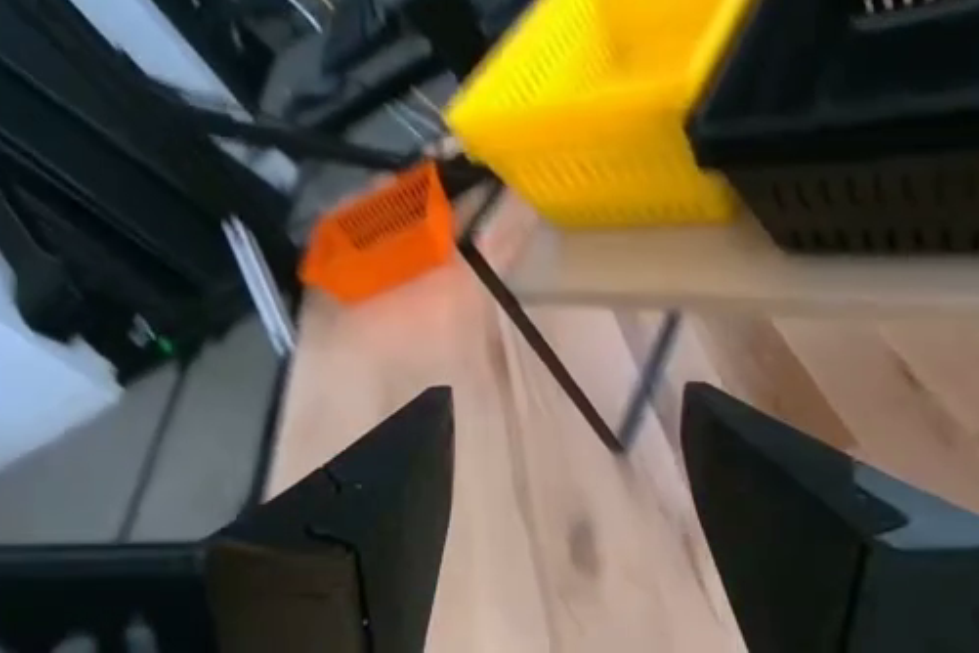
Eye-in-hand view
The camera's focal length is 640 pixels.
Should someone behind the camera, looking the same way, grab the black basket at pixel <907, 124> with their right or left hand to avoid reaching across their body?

right

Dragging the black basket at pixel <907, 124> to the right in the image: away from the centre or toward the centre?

away from the centre

